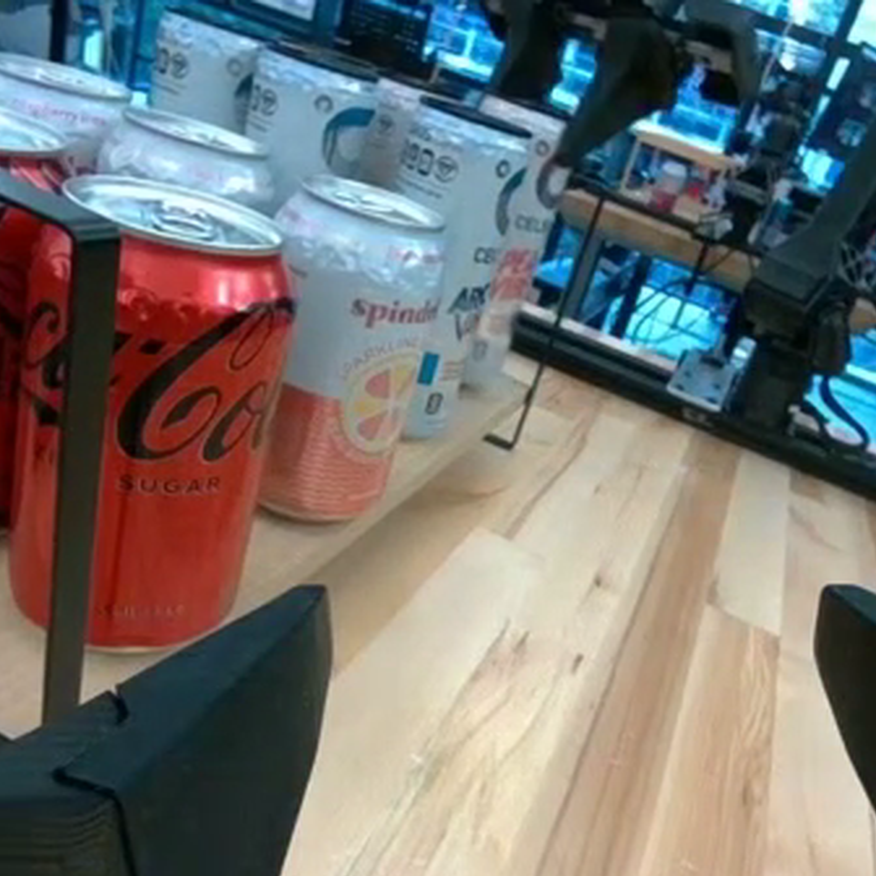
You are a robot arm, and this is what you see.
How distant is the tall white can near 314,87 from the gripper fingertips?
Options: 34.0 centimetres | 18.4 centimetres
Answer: 34.0 centimetres
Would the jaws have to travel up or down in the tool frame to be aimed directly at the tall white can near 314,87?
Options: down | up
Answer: up
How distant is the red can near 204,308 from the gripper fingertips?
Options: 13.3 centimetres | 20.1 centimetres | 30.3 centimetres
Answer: 13.3 centimetres
